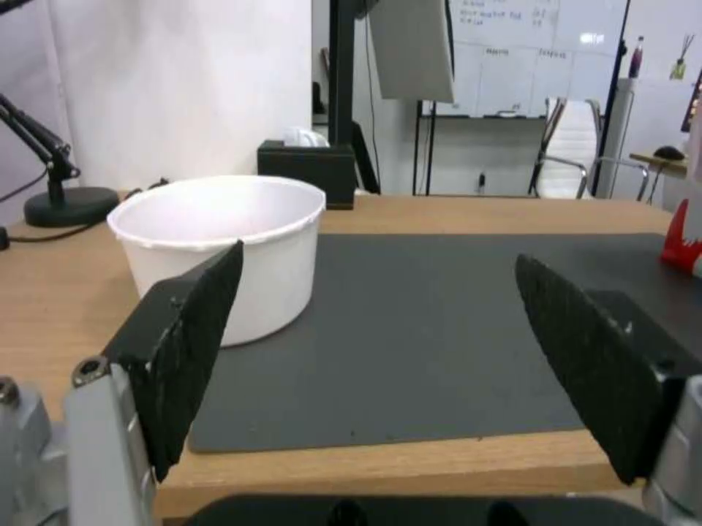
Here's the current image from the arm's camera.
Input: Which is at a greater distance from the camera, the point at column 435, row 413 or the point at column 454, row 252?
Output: point at column 454, row 252
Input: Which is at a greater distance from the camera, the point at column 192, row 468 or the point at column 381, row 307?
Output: point at column 381, row 307
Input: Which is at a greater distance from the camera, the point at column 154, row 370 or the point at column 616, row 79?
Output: point at column 616, row 79
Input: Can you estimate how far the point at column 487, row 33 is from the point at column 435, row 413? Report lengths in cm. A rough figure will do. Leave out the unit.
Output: 298
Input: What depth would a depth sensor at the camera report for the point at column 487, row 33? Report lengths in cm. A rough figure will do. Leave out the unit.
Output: 272
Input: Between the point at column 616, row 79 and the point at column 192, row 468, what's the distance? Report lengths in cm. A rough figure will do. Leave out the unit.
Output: 375
